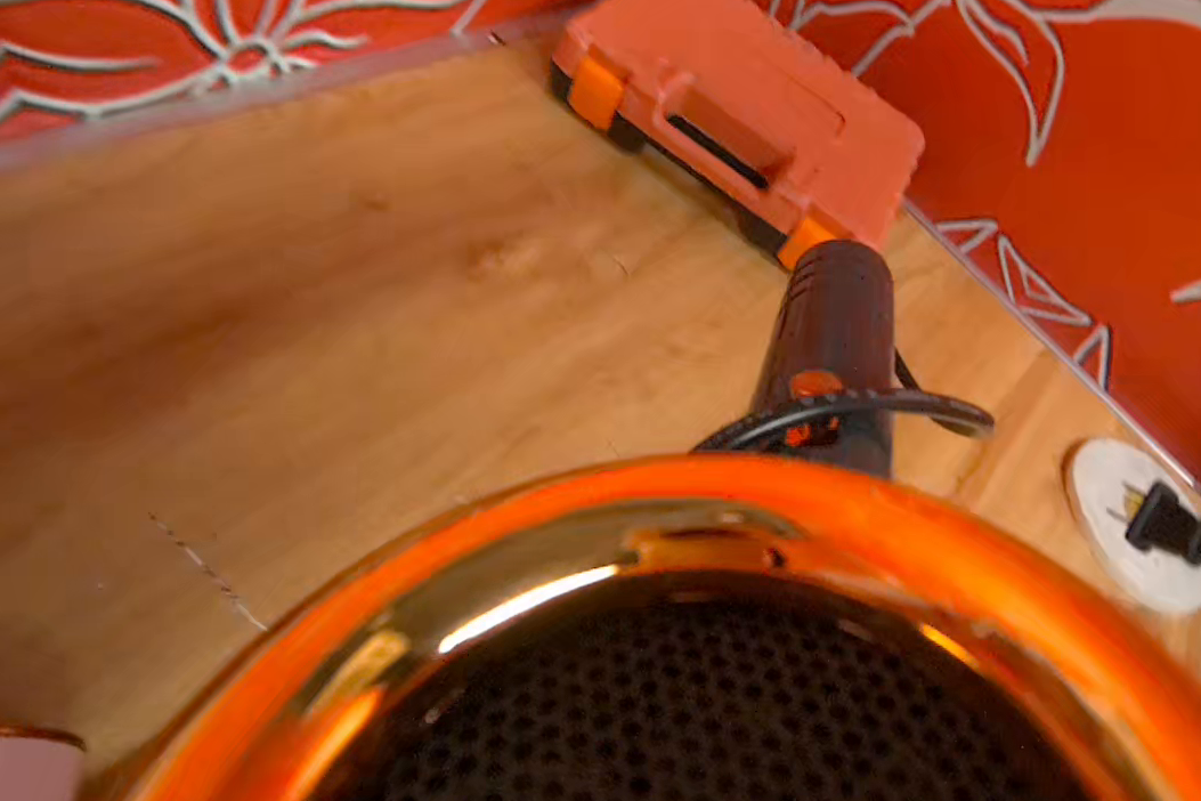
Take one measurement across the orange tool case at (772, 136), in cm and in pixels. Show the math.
Real span: about 26.2 cm
Edges: (594, 6), (891, 223)
Span in the image = sqrt((891 - 594)^2 + (223 - 6)^2) = 368 px
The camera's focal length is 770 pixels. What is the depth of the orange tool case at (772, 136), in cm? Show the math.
Distance from the camera = focal length * real span / span in the image = 770 * 26.2 / 368 = 54.8 cm
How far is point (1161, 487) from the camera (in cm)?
58.6
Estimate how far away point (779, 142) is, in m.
0.560
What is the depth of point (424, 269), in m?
0.441
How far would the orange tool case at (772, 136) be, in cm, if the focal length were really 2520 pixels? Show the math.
Distance from the camera = focal length * real span / span in the image = 2520 * 26.2 / 368 = 179.4 cm
